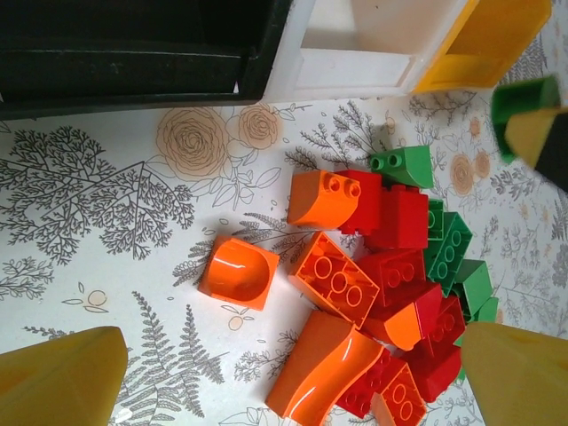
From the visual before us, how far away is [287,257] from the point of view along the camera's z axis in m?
0.217

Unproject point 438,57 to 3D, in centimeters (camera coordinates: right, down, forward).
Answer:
(9.8, -10.1, 22.2)

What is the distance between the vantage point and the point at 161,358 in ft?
0.568

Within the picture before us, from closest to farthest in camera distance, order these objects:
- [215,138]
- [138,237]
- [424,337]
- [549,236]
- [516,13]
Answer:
[138,237]
[215,138]
[424,337]
[516,13]
[549,236]

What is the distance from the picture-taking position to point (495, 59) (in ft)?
0.916

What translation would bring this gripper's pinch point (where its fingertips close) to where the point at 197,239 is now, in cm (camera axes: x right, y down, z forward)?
(-5.0, -2.1, 9.2)

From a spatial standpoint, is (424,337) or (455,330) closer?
(424,337)

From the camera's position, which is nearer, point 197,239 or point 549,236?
point 197,239

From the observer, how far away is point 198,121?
0.613ft

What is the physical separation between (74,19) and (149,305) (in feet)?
0.446

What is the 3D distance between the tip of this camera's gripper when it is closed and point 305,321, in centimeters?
13.5

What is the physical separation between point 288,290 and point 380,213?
0.275 feet

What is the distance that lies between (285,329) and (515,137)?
187 mm

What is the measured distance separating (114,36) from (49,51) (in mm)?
56

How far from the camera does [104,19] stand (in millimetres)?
159

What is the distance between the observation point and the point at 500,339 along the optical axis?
7.8 cm

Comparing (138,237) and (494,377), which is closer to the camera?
(494,377)

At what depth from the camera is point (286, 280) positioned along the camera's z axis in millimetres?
216

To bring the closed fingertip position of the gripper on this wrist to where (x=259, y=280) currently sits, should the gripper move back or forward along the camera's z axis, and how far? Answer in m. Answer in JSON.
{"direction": "forward", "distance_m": 0.095}

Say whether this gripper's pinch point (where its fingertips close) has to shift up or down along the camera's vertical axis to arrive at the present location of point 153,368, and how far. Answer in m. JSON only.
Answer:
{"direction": "down", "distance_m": 0.043}

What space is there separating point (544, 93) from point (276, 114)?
0.558 feet

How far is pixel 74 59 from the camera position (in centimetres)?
11.9

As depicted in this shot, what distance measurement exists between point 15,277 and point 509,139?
10.80 inches

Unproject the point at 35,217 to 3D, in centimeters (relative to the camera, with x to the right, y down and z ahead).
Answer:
(-10.7, 0.2, 14.6)

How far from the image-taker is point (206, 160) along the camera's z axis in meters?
0.189

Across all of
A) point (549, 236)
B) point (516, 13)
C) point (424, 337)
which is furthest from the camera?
point (549, 236)

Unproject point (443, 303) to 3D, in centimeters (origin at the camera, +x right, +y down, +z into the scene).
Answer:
(12.3, 7.1, 27.1)
